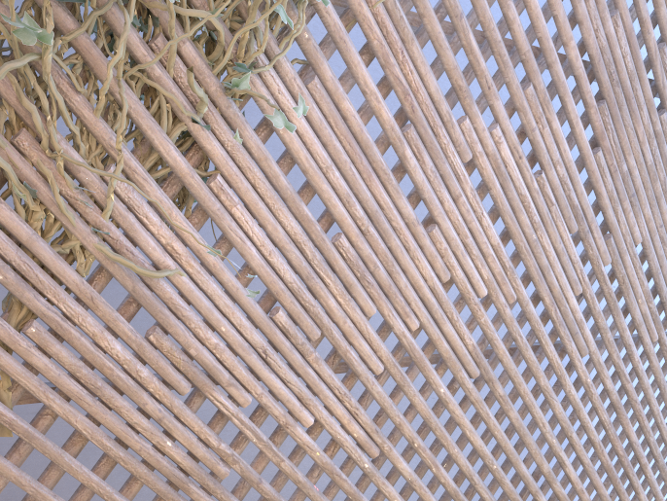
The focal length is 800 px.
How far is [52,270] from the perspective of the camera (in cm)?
162

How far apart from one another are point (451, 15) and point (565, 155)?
21.0 inches

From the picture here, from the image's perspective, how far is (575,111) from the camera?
2.55 meters

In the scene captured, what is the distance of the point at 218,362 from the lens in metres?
1.83

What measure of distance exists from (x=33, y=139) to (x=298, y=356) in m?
0.68

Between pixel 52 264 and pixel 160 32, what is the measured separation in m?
0.46

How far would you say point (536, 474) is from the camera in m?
2.66

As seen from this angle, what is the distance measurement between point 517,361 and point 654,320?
68cm

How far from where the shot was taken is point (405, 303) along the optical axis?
7.13 feet

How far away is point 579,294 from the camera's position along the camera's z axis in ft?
8.63

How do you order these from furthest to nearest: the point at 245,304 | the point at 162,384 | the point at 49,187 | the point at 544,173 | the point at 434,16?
the point at 544,173, the point at 434,16, the point at 245,304, the point at 162,384, the point at 49,187

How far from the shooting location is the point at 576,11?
255 cm

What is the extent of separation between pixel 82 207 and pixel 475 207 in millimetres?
1060

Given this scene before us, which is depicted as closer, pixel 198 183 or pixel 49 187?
pixel 49 187

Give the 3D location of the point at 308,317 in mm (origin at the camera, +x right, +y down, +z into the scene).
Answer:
(-60, 145, 1980)

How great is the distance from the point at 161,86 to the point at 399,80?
0.60 metres

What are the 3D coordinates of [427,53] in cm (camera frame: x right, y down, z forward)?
(39, -73, 385)

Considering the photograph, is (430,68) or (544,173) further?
(544,173)

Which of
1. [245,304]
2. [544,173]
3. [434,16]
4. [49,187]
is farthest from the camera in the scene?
[544,173]

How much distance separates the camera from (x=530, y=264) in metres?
2.47

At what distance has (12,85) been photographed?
1599 millimetres

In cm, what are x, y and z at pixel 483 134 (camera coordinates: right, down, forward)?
(38, -27, 232)

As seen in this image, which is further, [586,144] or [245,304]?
[586,144]
